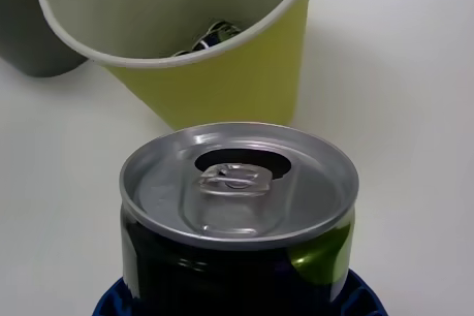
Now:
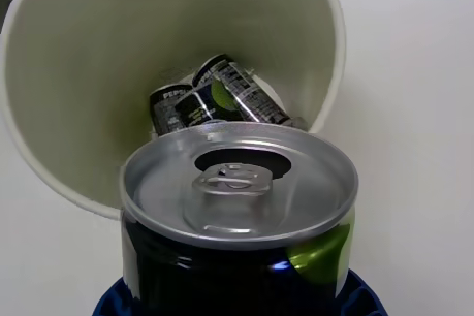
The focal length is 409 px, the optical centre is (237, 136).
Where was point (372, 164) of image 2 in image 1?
[375, 93]
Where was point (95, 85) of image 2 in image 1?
[114, 35]
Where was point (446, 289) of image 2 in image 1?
[473, 187]
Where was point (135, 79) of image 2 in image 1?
[148, 44]
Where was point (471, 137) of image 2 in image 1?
[460, 53]
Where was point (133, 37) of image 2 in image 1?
[142, 1]
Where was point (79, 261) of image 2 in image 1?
[112, 231]
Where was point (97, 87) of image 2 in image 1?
[116, 38]
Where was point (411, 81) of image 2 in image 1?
[393, 20]
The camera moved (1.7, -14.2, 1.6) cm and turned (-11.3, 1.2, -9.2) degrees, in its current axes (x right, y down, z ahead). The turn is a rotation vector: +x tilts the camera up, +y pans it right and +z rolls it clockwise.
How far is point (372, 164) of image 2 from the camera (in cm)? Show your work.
Match in image 1: (375, 93)
Lens distortion: small
Without the rotation = (375, 93) rotated by (11.3, -1.2, 9.2) degrees = (382, 33)
Parallax in y = 33 - 164 = -131 px
Pixels from centre = 33 - 136 = -103 px
Depth = (focal length * move down - pixels from centre * move ahead) / parallax = (409 * (-14.2) - (-103) * 1.6) / (-131) = (-5807.8 - (-164.8)) / (-131) = -5643 / (-131) = 43.1 cm
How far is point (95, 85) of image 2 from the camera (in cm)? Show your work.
Match in image 1: (114, 35)
Lens distortion: small
Without the rotation = (114, 35) rotated by (11.3, -1.2, 9.2) degrees = (121, -78)
Parallax in y = -78 - 85 = -163 px
Pixels from centre = -78 - 136 = -214 px
Depth = (focal length * move down - pixels from centre * move ahead) / parallax = (409 * (-14.2) - (-214) * 1.6) / (-163) = (-5807.8 - (-342.4)) / (-163) = -5465.4 / (-163) = 33.5 cm
